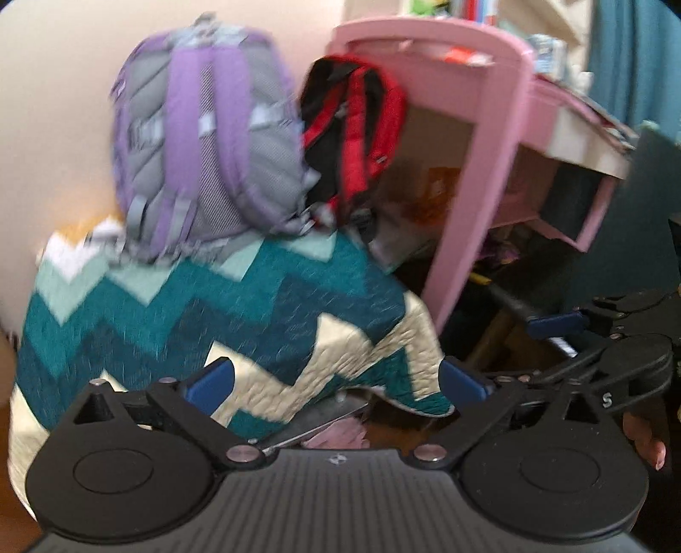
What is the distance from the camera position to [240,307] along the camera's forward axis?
41.5cm

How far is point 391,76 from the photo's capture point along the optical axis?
1.547ft

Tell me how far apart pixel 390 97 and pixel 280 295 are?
1.248 feet

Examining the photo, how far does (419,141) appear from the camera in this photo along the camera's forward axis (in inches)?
33.51

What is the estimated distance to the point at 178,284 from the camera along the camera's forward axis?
429 millimetres

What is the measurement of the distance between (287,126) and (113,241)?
0.366 metres

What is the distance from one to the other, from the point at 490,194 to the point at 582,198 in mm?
1159

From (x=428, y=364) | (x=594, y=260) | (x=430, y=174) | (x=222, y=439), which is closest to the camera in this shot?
(x=222, y=439)

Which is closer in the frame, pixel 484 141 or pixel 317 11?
pixel 484 141

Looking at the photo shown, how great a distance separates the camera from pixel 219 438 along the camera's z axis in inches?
2.50

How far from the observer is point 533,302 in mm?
409

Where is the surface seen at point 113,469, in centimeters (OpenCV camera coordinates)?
(-4.4, 3.7, 4.3)

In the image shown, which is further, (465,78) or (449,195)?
(449,195)

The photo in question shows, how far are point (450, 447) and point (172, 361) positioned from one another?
0.346m

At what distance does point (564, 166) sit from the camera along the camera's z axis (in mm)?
1129

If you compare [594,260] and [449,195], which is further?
[449,195]

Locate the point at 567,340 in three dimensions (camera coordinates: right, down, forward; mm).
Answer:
(314, 78, 349)

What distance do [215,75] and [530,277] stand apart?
2.044ft

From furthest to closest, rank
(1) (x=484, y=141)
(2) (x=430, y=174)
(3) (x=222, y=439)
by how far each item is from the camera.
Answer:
1. (2) (x=430, y=174)
2. (1) (x=484, y=141)
3. (3) (x=222, y=439)

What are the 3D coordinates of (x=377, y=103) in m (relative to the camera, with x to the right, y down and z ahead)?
(0.070, -0.316, 0.492)

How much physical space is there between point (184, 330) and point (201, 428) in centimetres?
33.9

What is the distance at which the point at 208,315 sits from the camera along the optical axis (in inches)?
15.48

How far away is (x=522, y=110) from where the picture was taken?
0.324 meters
